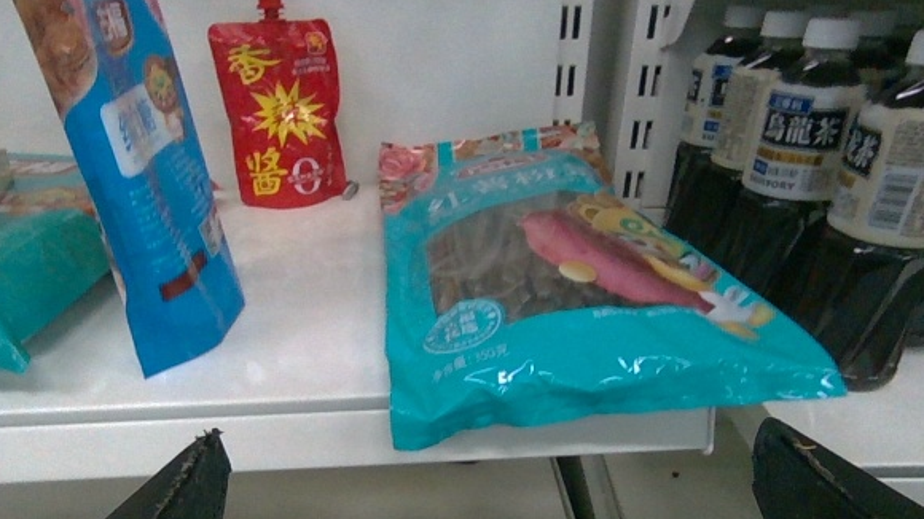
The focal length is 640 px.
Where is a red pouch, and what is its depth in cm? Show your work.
Location: (277, 72)
Edges: (227, 106), (338, 83)
Size in pixels = sqrt((338 - 227)^2 + (106 - 83)^2) = 113 px
Real size ≈ 9.3 cm
Depth = focal length * real size / size in pixels = 640 * 9.3 / 113 = 52.7 cm
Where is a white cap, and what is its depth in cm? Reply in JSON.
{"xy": [826, 32], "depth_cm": 39.7}
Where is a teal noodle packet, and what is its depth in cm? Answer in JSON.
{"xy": [544, 306], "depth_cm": 31.6}
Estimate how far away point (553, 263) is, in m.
0.347
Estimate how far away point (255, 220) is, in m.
0.540
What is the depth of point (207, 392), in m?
0.325
